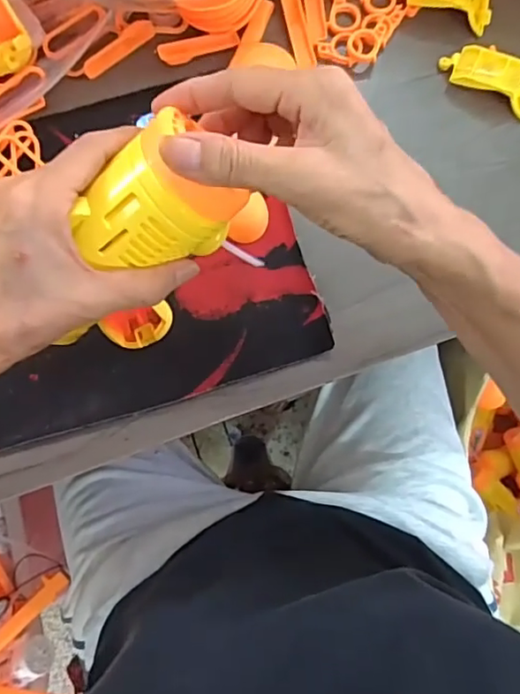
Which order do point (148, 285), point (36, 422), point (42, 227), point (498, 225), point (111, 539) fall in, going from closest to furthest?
point (42, 227)
point (148, 285)
point (36, 422)
point (498, 225)
point (111, 539)

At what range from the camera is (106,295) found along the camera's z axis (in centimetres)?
25.9

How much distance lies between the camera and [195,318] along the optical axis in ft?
1.27

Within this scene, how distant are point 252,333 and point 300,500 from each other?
15.4 centimetres

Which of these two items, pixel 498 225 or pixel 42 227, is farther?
pixel 498 225

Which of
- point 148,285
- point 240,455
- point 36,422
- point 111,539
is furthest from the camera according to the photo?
point 240,455

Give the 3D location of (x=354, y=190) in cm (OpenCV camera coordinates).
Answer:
(3.8, -6.4, 22.9)

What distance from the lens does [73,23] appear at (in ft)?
1.31

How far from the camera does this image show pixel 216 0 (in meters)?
0.39

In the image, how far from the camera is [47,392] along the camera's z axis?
0.38m

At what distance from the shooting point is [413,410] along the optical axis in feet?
1.65

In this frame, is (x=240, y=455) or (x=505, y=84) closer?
(x=505, y=84)

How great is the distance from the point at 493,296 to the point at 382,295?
157mm

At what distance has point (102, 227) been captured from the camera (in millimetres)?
256

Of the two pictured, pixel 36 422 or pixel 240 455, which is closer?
pixel 36 422

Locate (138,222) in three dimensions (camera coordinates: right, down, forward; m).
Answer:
(-0.057, -0.057, 0.252)

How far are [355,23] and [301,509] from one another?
0.38 metres

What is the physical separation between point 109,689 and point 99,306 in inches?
6.96

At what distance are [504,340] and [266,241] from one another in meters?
0.18

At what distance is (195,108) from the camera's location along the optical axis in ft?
0.84

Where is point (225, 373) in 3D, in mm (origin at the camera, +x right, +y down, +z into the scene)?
(-24, 19, 381)

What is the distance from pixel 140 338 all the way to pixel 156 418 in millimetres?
57

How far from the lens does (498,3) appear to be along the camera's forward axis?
43.2 centimetres
